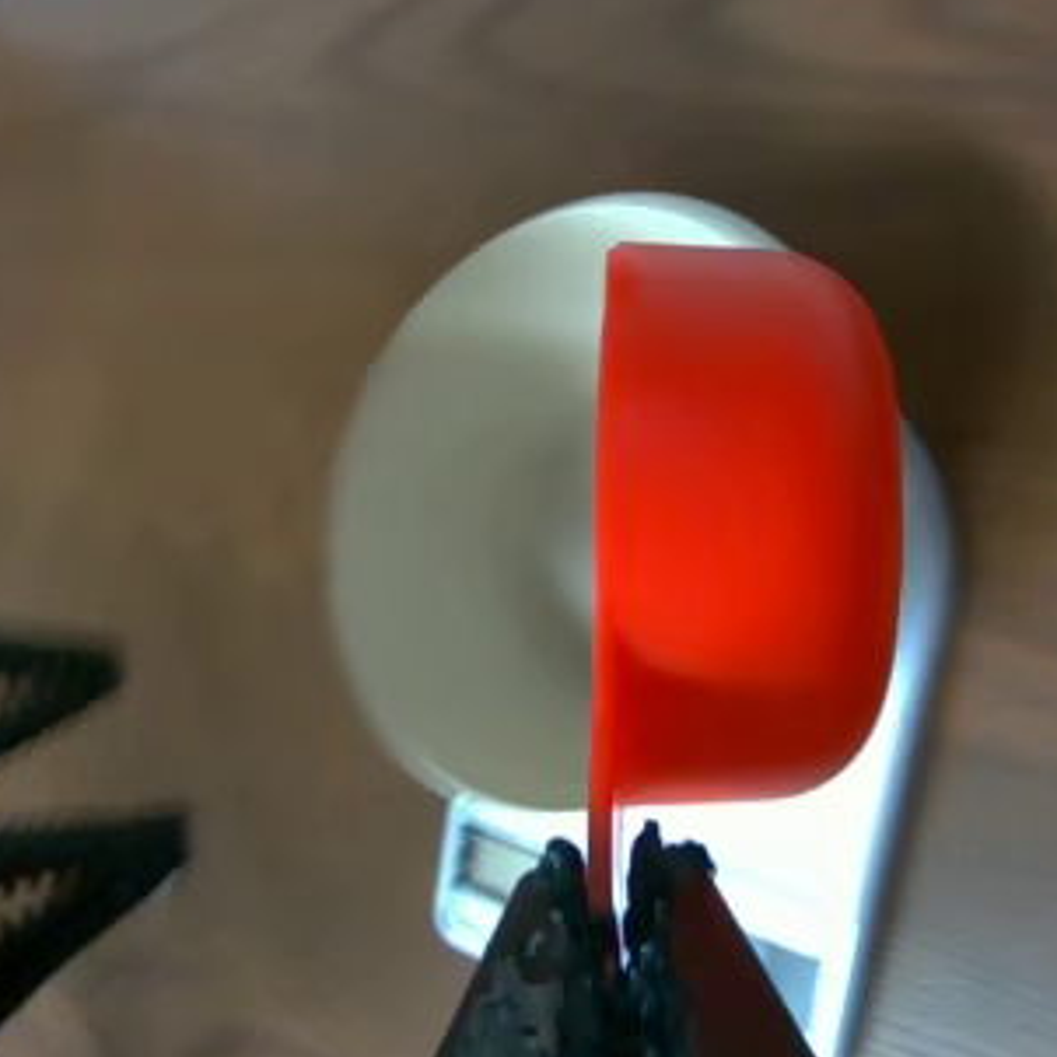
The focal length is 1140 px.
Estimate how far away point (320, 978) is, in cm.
45.4
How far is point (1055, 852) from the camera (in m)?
0.312
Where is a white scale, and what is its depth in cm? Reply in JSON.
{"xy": [796, 890], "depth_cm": 32.8}
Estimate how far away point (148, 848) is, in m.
0.244
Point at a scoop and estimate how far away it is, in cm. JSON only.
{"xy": [750, 421], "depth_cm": 9.9}
